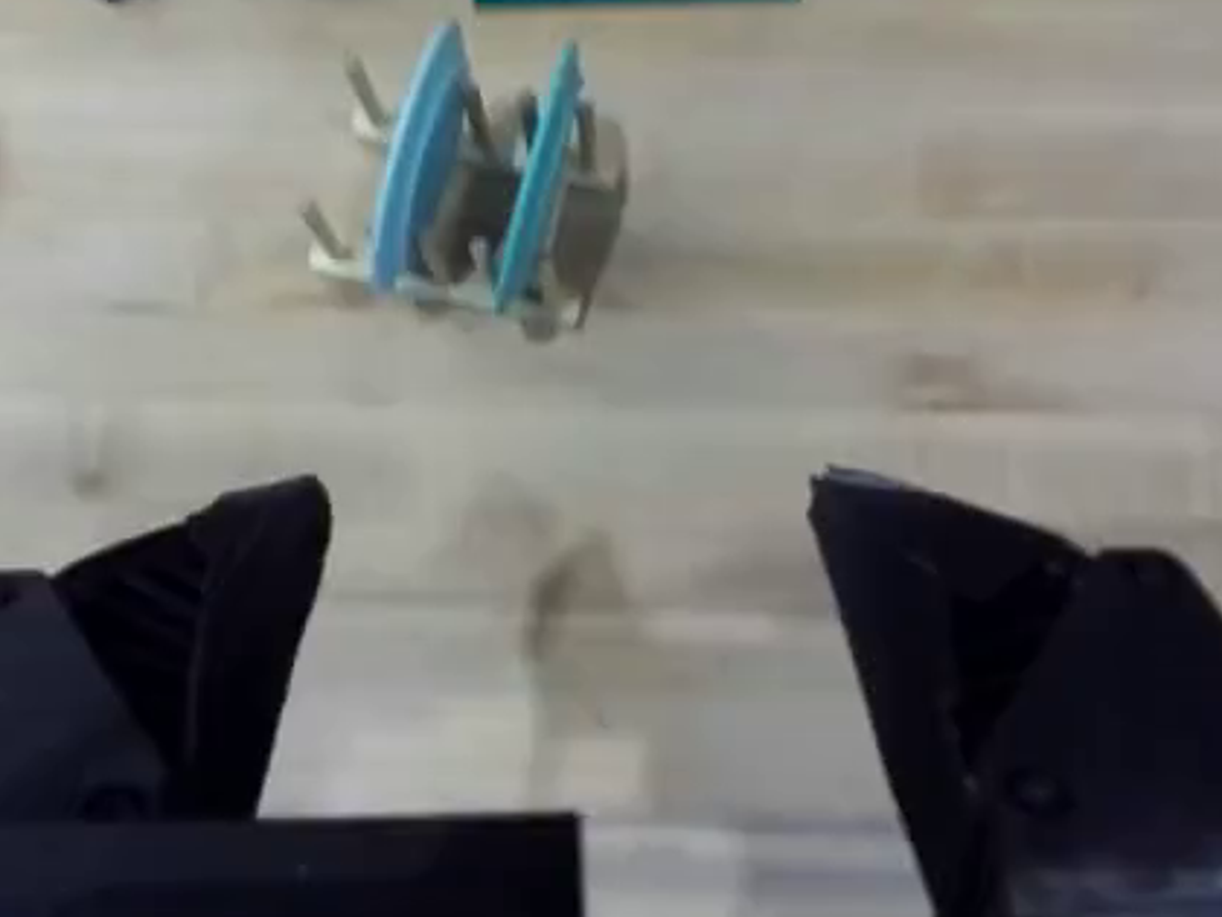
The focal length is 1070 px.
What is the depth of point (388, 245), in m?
0.404
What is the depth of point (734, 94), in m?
0.506
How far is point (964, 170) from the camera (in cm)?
49.1
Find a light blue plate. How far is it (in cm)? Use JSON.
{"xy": [429, 126], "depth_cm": 39.2}
